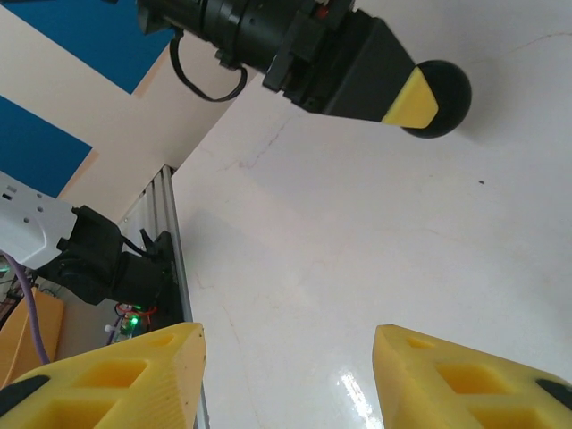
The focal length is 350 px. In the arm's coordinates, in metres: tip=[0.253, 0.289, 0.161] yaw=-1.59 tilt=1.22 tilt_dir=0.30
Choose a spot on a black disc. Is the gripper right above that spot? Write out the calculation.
Black disc: at (450, 84)
Where the gripper would land: (471, 407)
Error right in the image ~ 0.056 m (measured in the arm's xy plane; from this camera angle, the point appears left of the landing spot)
Error up in the image ~ 0.166 m
Image right, in the arm's axes = (cos(yaw), sin(yaw)) = (cos(-1.59), sin(-1.59)) = (-0.019, -1.000)
Image up, in the arm's axes = (-sin(yaw), cos(yaw)) = (1.000, -0.019)
Move = error right * image right + error up * image up = 0.056 * (-0.019, -1.000) + 0.166 * (1.000, -0.019) = (0.165, -0.059) m
Target = tip + move = (0.253, 0.289) + (0.165, -0.059) = (0.418, 0.230) m
Length of the move = sqrt(0.165**2 + (-0.059)**2) = 0.175 m
Lined up (within 0.02 m)? 0.175 >= 0.02, so no
